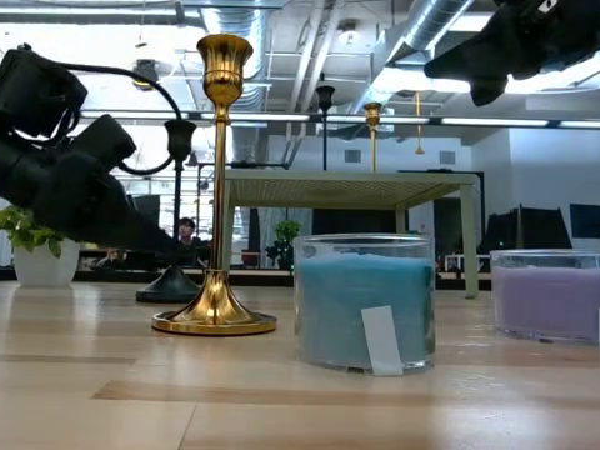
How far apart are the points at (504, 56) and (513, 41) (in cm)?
1.5
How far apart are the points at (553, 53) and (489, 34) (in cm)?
5.5
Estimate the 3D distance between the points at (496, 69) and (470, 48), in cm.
3.1
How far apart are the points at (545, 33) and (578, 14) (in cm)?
6.9
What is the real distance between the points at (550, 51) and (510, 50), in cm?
3.5
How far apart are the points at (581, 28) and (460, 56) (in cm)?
9.7
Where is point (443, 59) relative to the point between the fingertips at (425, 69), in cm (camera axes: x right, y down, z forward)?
1.2, -0.6, -1.0
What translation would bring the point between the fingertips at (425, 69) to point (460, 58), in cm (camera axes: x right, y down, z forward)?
2.6, -0.4, -1.7
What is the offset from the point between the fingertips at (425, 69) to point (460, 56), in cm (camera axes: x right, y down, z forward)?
2.6, -0.5, -1.7
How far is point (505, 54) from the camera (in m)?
0.371
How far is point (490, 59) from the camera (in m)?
0.375
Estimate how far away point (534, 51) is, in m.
0.361
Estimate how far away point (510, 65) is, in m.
0.366
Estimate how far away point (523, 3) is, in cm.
38.7
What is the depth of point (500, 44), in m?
0.377
